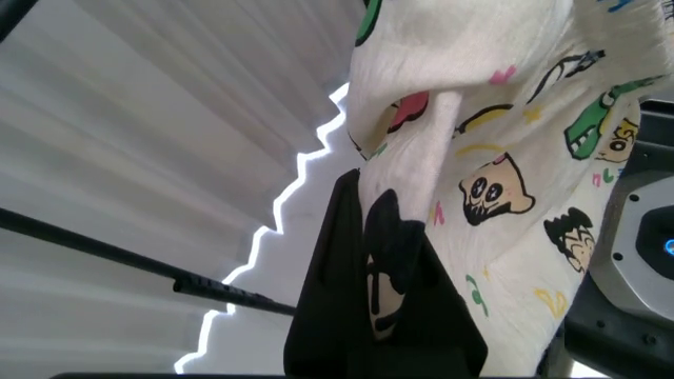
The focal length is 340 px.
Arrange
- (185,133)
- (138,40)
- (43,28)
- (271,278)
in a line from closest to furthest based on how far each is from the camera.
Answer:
(43,28)
(138,40)
(185,133)
(271,278)

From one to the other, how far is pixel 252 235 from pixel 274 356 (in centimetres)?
44.9

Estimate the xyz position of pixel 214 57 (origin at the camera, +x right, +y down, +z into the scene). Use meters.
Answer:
(-0.362, -0.409, 1.044)

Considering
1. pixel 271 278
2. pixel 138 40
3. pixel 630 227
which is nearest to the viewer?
pixel 630 227

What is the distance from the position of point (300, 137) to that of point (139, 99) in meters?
0.645

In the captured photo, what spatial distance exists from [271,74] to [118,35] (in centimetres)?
50.2

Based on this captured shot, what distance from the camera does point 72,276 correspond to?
90.4cm

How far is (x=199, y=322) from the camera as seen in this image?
1.266 metres

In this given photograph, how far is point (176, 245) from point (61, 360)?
417mm

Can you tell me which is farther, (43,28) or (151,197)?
(151,197)

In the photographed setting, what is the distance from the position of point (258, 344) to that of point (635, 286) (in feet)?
3.736

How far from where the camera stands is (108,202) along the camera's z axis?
3.041 ft

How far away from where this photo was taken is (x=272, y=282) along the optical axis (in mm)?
1292

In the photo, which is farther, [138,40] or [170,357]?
[170,357]

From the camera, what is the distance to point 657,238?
30.6 cm

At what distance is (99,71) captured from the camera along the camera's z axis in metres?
0.824

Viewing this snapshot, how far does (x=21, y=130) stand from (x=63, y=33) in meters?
0.233

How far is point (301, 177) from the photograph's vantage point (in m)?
1.444

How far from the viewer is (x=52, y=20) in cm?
72.5

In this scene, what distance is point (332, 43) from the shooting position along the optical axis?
1416mm

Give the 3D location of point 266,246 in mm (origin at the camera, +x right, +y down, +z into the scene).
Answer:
(-260, 222, 1356)

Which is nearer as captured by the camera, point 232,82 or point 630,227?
point 630,227

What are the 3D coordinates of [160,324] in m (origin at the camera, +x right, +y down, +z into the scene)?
(-0.583, 0.455, 1.153)
